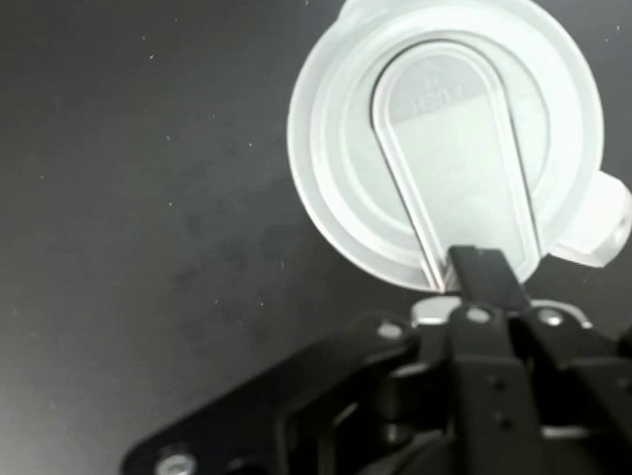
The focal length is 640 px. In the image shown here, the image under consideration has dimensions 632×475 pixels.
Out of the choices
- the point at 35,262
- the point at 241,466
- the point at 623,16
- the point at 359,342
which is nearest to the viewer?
the point at 241,466

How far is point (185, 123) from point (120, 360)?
161mm

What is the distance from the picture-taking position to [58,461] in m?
0.44

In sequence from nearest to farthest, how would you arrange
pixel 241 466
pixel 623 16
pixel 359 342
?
1. pixel 241 466
2. pixel 359 342
3. pixel 623 16

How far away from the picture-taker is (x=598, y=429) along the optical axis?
3.64 inches

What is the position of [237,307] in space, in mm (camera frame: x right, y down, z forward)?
(-50, 46, 423)

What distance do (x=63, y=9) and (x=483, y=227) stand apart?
354 mm

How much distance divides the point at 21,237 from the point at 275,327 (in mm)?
176

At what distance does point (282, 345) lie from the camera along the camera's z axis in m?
0.42

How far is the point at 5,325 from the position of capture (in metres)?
0.44

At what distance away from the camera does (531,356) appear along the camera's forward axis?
11.9 cm

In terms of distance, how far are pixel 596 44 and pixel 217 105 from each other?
0.806 feet

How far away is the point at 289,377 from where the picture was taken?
107mm

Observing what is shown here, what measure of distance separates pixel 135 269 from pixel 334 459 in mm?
336

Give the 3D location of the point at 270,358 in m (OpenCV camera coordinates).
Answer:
(-0.030, 0.079, 0.423)

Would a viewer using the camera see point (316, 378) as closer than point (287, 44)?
Yes

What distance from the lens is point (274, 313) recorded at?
421mm

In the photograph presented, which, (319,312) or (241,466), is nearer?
(241,466)

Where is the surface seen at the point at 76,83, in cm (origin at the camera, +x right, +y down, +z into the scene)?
(-15.4, -10.0, 42.3)

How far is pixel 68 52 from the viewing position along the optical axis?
0.42m

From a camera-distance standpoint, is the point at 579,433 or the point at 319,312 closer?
the point at 579,433

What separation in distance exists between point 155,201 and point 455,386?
351 millimetres

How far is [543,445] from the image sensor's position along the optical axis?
8.3 centimetres
